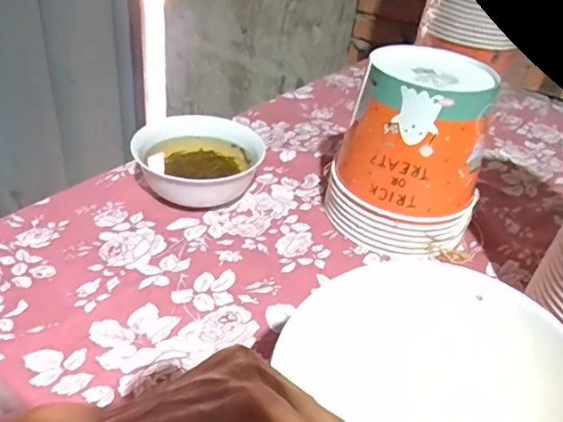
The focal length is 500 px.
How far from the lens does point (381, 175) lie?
51.3 centimetres

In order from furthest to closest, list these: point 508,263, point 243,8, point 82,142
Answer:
1. point 82,142
2. point 243,8
3. point 508,263

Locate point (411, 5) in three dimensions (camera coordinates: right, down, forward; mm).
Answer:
(287, -455, 1117)

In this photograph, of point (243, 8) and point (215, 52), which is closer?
point (243, 8)

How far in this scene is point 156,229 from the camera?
0.543 metres

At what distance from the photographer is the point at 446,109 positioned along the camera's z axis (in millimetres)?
467

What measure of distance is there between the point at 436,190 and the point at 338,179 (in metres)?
0.115

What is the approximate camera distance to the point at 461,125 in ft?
1.560

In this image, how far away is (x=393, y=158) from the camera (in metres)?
0.500

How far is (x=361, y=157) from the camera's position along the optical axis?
1.730 ft

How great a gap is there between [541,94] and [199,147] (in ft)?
2.508

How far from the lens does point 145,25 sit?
4.457 feet

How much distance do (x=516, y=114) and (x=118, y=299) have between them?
2.494ft

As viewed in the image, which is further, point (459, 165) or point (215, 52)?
point (215, 52)

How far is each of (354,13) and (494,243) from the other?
2.585 ft

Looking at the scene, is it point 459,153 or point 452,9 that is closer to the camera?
point 459,153

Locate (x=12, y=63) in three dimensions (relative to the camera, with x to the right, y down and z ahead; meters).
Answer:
(-0.657, -0.360, 1.230)

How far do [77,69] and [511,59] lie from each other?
1063 mm

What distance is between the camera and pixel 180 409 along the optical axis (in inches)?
7.16

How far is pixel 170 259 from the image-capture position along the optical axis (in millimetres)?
507

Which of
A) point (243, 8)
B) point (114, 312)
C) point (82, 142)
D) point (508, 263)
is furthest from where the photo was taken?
point (82, 142)

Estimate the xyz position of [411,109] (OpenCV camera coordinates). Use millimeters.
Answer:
(121, -95, 472)

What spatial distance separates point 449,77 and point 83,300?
1.365ft
